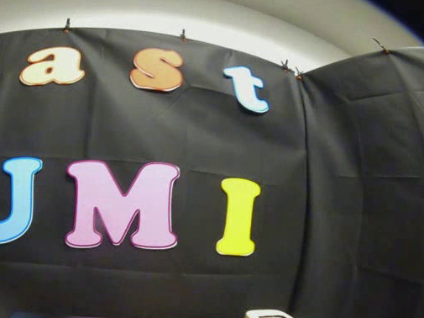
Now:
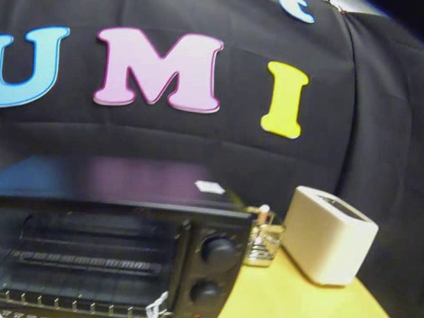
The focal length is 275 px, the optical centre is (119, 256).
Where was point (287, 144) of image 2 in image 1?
[242, 262]
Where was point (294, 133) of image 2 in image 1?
[248, 250]
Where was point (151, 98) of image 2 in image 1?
[116, 239]
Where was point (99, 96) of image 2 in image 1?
[70, 239]
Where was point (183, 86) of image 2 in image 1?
[144, 224]
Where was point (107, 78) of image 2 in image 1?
[76, 220]
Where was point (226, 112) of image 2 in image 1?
[183, 244]
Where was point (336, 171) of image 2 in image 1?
[292, 271]
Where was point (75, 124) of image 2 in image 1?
[50, 266]
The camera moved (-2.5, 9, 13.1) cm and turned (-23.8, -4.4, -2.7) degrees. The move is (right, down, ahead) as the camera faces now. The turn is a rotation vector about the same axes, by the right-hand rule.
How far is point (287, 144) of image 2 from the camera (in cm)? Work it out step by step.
In image 1: (242, 262)
Lens distortion: too large to triangulate
Depth by eye ≈ 69.9 cm
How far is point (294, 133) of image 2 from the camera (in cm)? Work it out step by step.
In image 1: (248, 250)
Lens distortion: too large to triangulate
Depth by eye ≈ 67.4 cm
